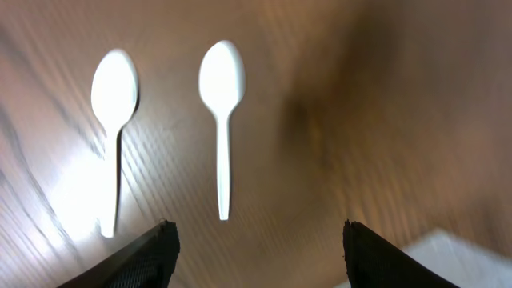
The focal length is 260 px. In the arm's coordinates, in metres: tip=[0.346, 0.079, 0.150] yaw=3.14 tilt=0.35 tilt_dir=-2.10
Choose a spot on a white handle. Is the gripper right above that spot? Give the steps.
White handle: at (222, 122)
Going straight down, the gripper lands at: (227, 153)
Error right in the picture ≈ -0.004 m
Error up in the picture ≈ 0.030 m
Picture right, in the arm's axes = (cos(yaw), sin(yaw)) = (cos(3.14), sin(3.14)) = (-1.000, 0.002)
Picture up, in the arm's axes = (-sin(yaw), cos(yaw)) = (-0.002, -1.000)
Move = error right · picture right + error up · picture up = -0.004 · (-1.000, 0.002) + 0.030 · (-0.002, -1.000) = (0.004, -0.030) m
Target = tip + move = (0.346, 0.079) + (0.004, -0.030) = (0.350, 0.049) m
Length of the move = √(0.004² + (-0.030)²) = 0.030 m
Lined up (within 0.02 m)? 0.030 ≥ 0.02, so no
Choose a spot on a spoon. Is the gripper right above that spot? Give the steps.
Spoon: at (221, 70)
Going straight down, the gripper lands at: (227, 153)
Error right in the picture ≈ -0.005 m
Error up in the picture ≈ 0.078 m
Picture right, in the arm's axes = (cos(yaw), sin(yaw)) = (cos(3.14), sin(3.14)) = (-1.000, 0.002)
Picture up, in the arm's axes = (-sin(yaw), cos(yaw)) = (-0.002, -1.000)
Move = error right · picture right + error up · picture up = -0.005 · (-1.000, 0.002) + 0.078 · (-0.002, -1.000) = (0.005, -0.078) m
Target = tip + move = (0.346, 0.079) + (0.005, -0.078) = (0.351, 0.001) m
Length of the move = √(0.005² + (-0.078)²) = 0.078 m
Lined up (within 0.02 m)? 0.078 ≥ 0.02, so no
